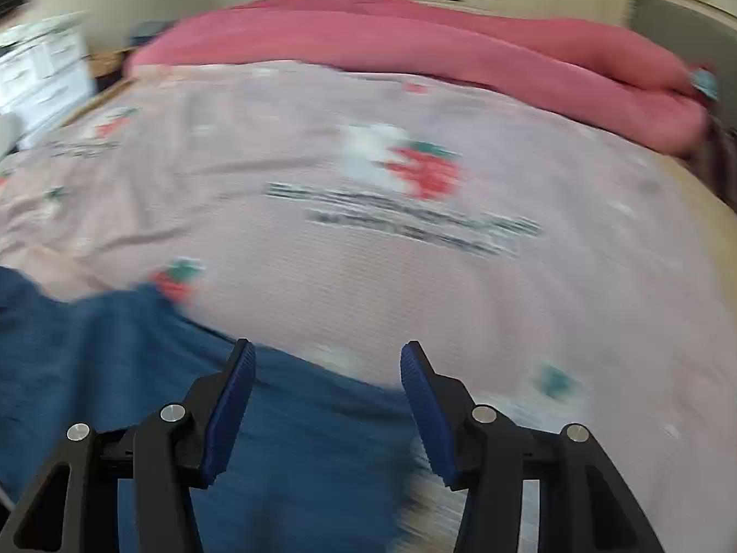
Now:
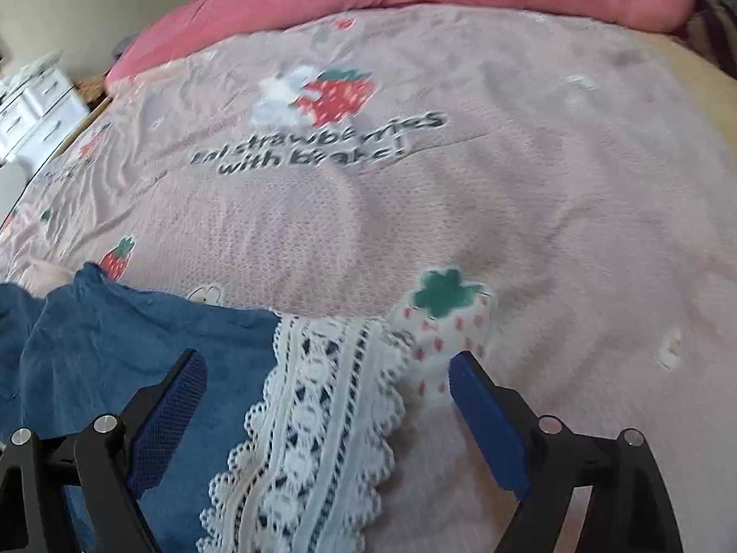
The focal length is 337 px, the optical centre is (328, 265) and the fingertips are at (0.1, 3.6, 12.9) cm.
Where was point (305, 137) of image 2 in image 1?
[406, 208]
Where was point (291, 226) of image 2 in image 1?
[416, 304]
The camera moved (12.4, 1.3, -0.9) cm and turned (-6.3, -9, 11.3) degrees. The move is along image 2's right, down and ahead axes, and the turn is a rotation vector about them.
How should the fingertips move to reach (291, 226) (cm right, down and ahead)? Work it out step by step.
Match in image 1: (416, 304)
Lens distortion: small
Without the rotation = (416, 304) rotated by (6.3, 9, -11.3) degrees = (477, 244)
Parallax in x = 477 - 291 = 186 px
Pixels from centre = 477 - 328 = 149 px
Depth = (focal length × move right - pixels from centre × move ahead) / parallax = (337 × 12.4 - 149 × (-0.9)) / 186 = (4178.8 - (-134.1)) / 186 = 4312.9 / 186 = 23.2 cm
Right of the camera = (x - centre x) × depth / focal length = (291 - 328) × 23.2 / 337 = -2.5 cm
Down from the camera = (y - centre y) × depth / focal length = (226 - 265) × 23.2 / 337 = -2.7 cm
From the fingertips = (right, down, depth) - fingertips = (-2.5, -2.7, 23.2) - (0.1, 3.6, 12.9) = (-2.6, -6.3, 10.3) cm
Between the fingers? no
